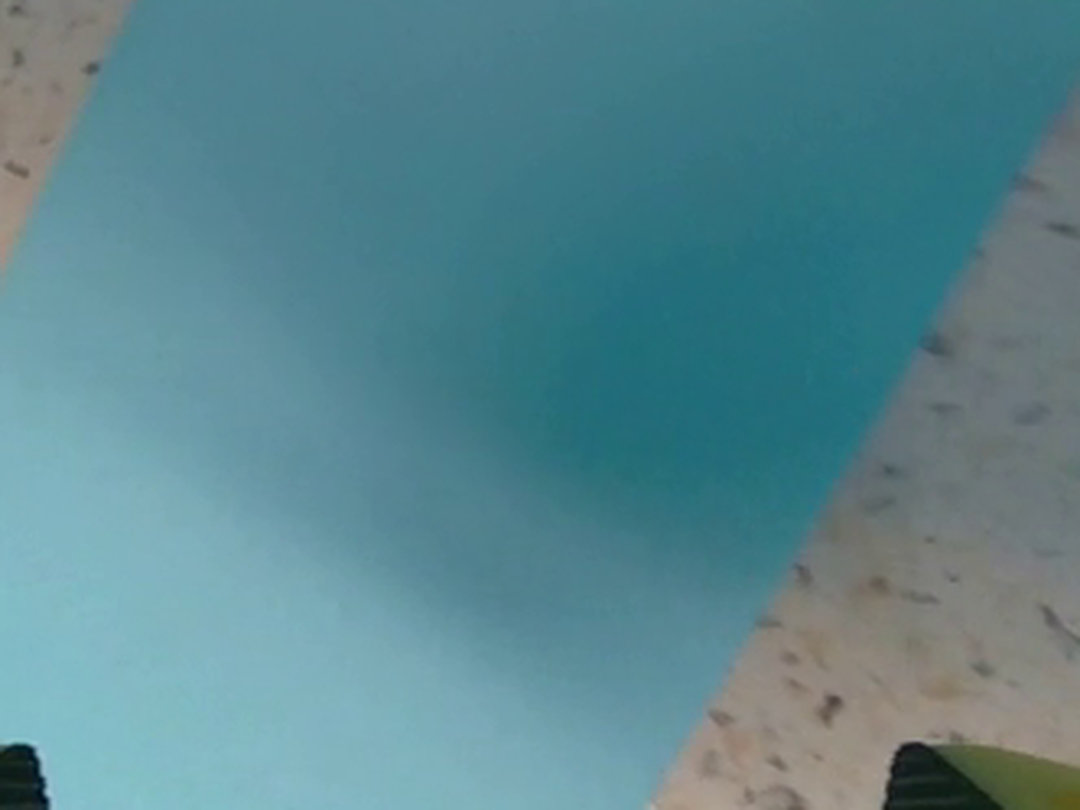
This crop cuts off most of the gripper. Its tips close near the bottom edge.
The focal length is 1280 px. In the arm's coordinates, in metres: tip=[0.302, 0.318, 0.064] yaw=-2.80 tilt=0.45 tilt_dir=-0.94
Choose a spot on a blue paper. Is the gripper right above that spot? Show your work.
Blue paper: pixel (590, 63)
Spot straight below the gripper: (528, 624)
Error right in the image ≈ 0.008 m
Error up in the image ≈ 0.063 m
Image right, in the arm's axes = (cos(yaw), sin(yaw)) = (cos(-2.80), sin(-2.80)) = (-0.942, -0.335)
Image up, in the arm's axes = (-sin(yaw), cos(yaw)) = (0.335, -0.942)
Move = error right · image right + error up · image up = 0.008 · (-0.942, -0.335) + 0.063 · (0.335, -0.942) = (0.014, -0.062) m
Target = tip + move = (0.302, 0.318) + (0.014, -0.062) = (0.316, 0.256) m
Length of the move = √(0.014² + (-0.062)²) = 0.064 m
Lined up (within 0.02 m)? 0.064 ≥ 0.02, so no
